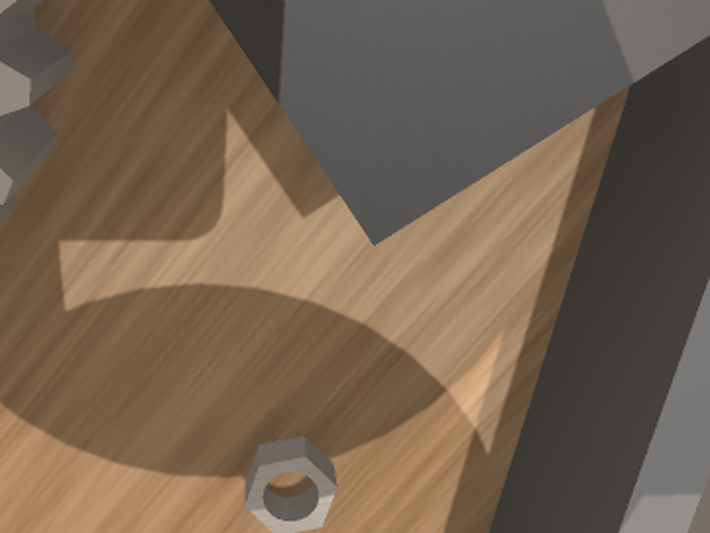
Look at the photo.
Q1. Quick one: depth of the surface at (x=81, y=197)?
[A] 6 cm
[B] 11 cm
A1. B

Q2. Please give distance of the nut near (x=297, y=506) from the surface at (x=549, y=248).
[A] 3 cm
[B] 9 cm
[C] 6 cm
[D] 4 cm
A2. D

Q3. How far does the camera sit from the surface at (x=118, y=77)?
[A] 10 cm
[B] 5 cm
A3. A

Q4. Distance of the nut near (x=297, y=506) from the lens?
[A] 6 cm
[B] 12 cm
[C] 23 cm
A4. B

Q5. The surface at (x=54, y=478) to the surface at (x=95, y=309), how far?
[A] 2 cm
[B] 1 cm
A5. A

